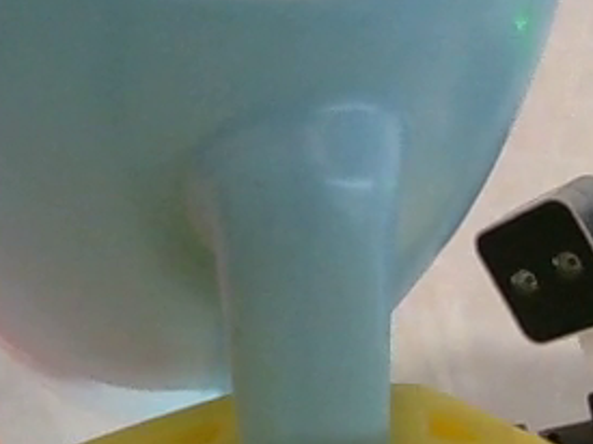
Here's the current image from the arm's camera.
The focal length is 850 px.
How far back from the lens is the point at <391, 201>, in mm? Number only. 62
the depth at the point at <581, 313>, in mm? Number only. 261
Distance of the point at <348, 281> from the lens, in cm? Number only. 6.2
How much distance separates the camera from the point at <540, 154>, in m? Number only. 0.697
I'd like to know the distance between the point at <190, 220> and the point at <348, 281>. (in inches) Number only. 0.6
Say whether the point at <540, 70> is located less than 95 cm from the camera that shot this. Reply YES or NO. YES
